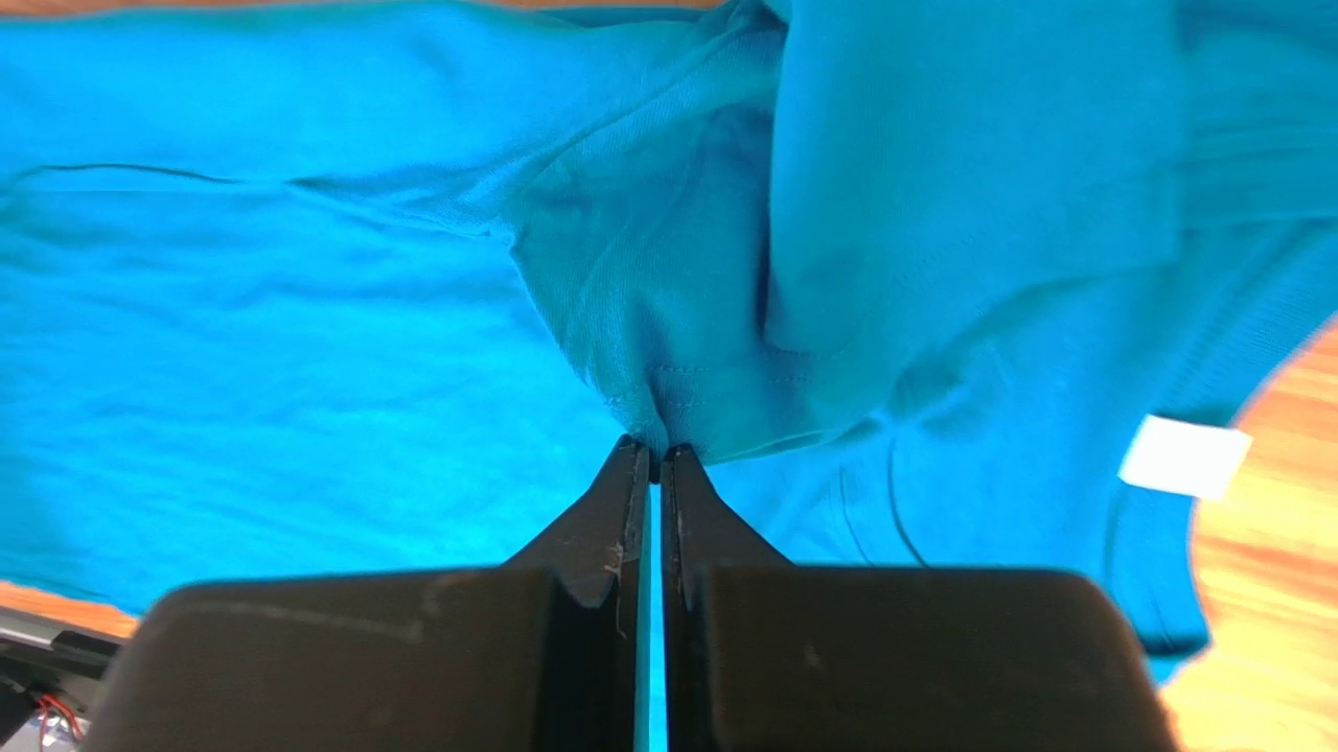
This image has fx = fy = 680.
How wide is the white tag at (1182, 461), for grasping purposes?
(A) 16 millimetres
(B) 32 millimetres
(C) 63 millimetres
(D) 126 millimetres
(B)
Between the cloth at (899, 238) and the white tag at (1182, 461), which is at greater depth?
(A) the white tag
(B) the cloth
(A)
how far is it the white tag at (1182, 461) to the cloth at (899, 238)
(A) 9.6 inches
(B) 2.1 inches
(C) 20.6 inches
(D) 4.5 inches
(D)
